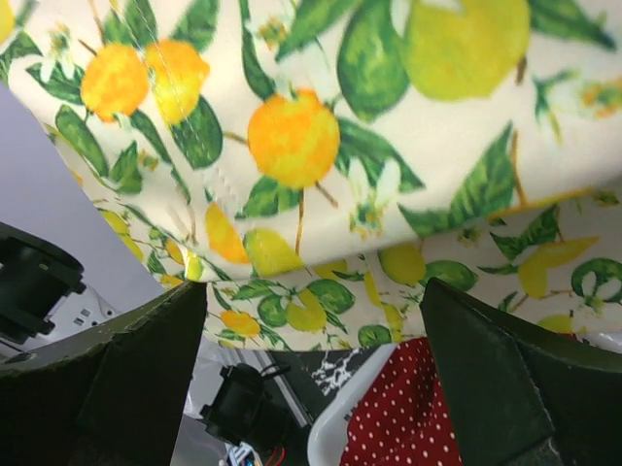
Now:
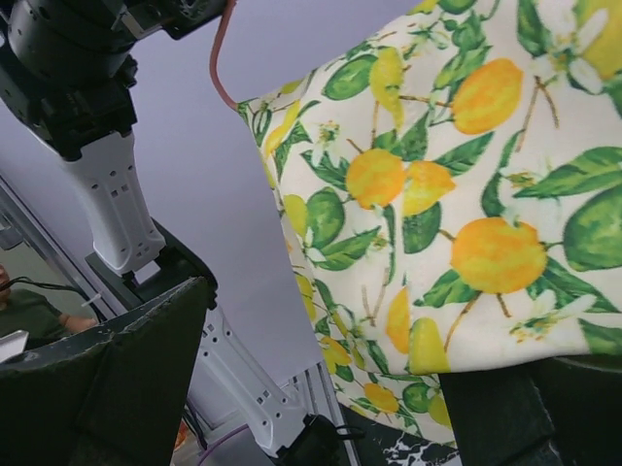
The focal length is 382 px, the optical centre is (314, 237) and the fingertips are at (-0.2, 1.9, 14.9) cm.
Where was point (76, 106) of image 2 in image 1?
out of view
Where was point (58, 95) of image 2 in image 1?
out of view
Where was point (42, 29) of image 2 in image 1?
out of view
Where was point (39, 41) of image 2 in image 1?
out of view
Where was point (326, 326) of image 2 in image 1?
[157, 263]
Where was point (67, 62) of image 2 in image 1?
out of view
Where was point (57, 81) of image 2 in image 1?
out of view
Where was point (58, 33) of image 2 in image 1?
out of view
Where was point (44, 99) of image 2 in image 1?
out of view
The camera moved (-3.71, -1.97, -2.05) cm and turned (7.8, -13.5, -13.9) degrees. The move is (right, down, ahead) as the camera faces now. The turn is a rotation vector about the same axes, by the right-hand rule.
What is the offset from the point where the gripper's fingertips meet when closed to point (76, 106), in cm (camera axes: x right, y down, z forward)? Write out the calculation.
Same point in image 1: out of view, so can't triangulate
Depth ≈ 26.6 cm
Right of the camera ≈ -16.9 cm
Down from the camera ≈ -9.3 cm
Offset = (right, down, depth) - fingertips = (-16.9, -9.3, 26.6) - (-0.2, 1.9, 14.9) = (-16.7, -11.2, 11.7) cm
Between the fingers? no
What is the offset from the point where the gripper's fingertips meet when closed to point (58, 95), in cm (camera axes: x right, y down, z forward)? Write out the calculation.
Same point in image 1: out of view, so can't triangulate
Depth ≈ 25.2 cm
Right of the camera ≈ -17.2 cm
Down from the camera ≈ -9.5 cm
Offset = (right, down, depth) - fingertips = (-17.2, -9.5, 25.2) - (-0.2, 1.9, 14.9) = (-17.0, -11.4, 10.3) cm
Between the fingers? no
